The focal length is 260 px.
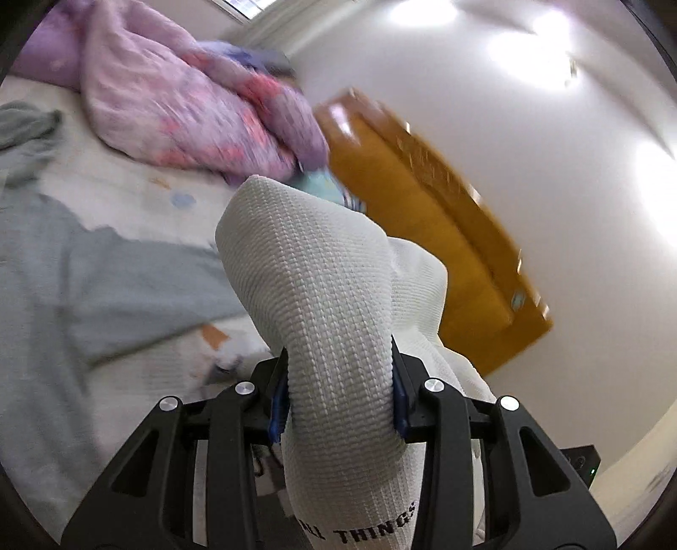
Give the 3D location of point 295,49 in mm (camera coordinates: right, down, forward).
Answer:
(-488, -2576, 2177)

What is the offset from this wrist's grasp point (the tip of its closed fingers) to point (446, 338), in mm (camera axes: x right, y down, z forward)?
(413, 219, 775)

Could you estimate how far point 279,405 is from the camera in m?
0.07

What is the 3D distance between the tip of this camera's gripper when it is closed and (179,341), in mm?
285

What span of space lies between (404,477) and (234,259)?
120 millimetres

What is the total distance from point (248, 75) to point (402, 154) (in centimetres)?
85.1

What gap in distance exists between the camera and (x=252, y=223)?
10.1 cm

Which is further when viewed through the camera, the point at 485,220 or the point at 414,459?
the point at 485,220

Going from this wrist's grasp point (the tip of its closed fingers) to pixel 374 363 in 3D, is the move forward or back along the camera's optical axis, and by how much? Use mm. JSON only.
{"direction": "back", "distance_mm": 45}

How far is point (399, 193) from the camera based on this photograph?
3.722 ft

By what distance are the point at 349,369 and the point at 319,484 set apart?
55mm

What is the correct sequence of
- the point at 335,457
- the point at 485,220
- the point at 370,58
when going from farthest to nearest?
the point at 370,58 > the point at 485,220 > the point at 335,457

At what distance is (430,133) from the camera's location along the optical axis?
123.9 cm

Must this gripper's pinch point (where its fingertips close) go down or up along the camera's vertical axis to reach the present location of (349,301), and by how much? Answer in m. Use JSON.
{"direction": "up", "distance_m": 0.024}

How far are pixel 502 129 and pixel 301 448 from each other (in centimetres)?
151.8

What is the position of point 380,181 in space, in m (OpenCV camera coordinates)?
(0.204, -0.431, 1.188)

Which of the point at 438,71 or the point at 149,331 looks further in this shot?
the point at 438,71

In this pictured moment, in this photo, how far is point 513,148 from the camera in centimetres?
97.9

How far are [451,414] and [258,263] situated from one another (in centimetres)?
8.5

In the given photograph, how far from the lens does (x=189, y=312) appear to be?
33.5cm

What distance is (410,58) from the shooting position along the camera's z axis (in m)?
1.40

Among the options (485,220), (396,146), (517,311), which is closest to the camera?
(517,311)

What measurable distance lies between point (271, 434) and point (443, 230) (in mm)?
1082

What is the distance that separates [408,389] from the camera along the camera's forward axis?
0.259 ft

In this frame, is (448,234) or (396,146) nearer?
(448,234)

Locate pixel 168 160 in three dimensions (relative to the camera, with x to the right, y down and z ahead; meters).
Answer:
(-0.380, -0.249, 0.458)

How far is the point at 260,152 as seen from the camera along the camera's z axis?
65.3 cm
